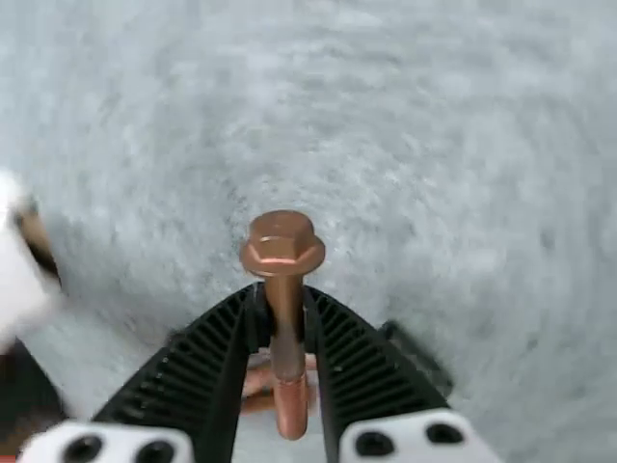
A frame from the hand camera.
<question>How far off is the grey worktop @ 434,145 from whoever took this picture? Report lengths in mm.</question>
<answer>132</answer>
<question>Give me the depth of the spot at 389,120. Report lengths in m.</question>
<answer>0.130</answer>
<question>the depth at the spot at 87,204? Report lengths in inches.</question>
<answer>7.2</answer>
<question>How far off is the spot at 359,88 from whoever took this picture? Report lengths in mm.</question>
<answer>126</answer>
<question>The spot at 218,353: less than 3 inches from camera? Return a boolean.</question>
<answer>False</answer>
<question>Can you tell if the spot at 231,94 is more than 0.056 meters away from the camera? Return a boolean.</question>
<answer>True</answer>
